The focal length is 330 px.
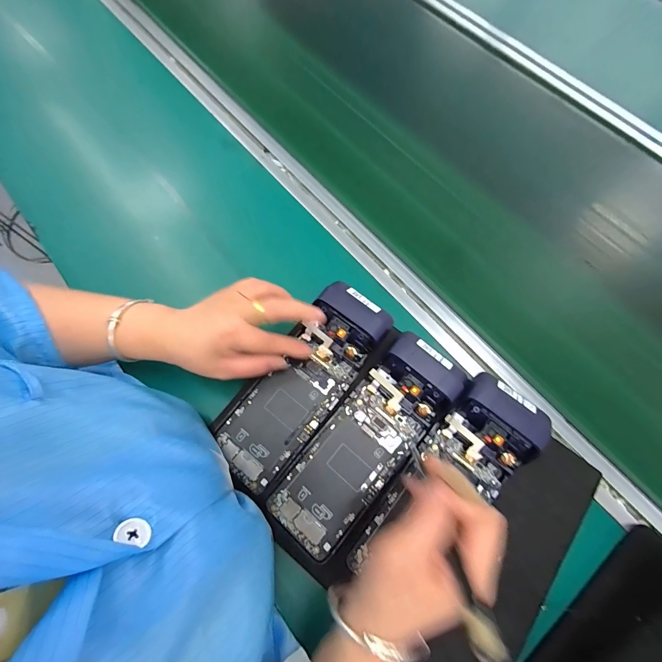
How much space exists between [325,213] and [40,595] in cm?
43.9

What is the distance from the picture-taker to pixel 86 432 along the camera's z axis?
216 mm

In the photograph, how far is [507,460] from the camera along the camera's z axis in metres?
0.309

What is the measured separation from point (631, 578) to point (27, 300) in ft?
1.889

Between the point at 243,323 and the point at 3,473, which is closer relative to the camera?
the point at 3,473

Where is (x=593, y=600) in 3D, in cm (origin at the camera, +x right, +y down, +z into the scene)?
(23.3, 24.0, 29.7)

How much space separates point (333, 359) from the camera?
362 millimetres

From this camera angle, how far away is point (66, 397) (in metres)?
0.218

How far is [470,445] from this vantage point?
0.319 metres

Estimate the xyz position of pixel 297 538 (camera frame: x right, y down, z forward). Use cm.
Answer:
(-3.1, 19.3, 31.1)

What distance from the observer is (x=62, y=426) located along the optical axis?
0.208 metres

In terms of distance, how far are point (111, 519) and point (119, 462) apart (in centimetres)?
3.4

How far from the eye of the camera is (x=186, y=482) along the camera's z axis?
241 millimetres

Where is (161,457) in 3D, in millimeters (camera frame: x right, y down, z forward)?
(-123, 92, 242)

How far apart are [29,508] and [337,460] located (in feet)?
0.755

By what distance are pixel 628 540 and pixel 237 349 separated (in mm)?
413

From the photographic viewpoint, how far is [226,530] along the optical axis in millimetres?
230

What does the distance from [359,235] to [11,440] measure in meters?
0.390

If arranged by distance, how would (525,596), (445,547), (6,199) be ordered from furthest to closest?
(6,199)
(525,596)
(445,547)

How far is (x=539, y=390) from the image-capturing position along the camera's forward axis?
385 mm

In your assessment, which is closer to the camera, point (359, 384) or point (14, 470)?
point (14, 470)

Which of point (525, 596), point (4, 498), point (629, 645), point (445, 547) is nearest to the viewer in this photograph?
point (4, 498)

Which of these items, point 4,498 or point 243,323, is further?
point 243,323
